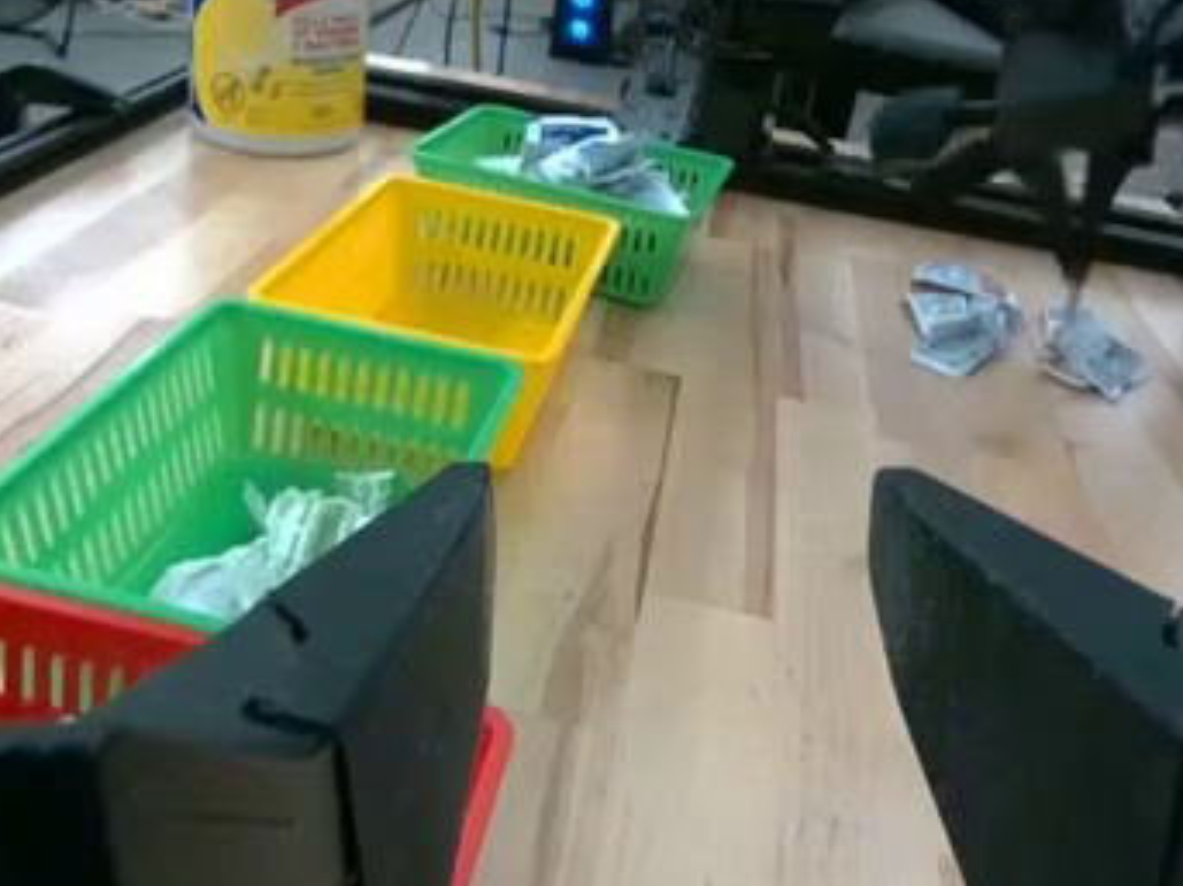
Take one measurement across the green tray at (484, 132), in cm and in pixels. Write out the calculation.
True size ≈ 14.9 cm
Edge pixels: (423, 173), (692, 233)
Apparent size = √((692 − 423)² + (233 − 173)²) = 276 px
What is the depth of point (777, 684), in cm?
36.4
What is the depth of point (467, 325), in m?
0.553
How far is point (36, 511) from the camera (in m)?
0.304
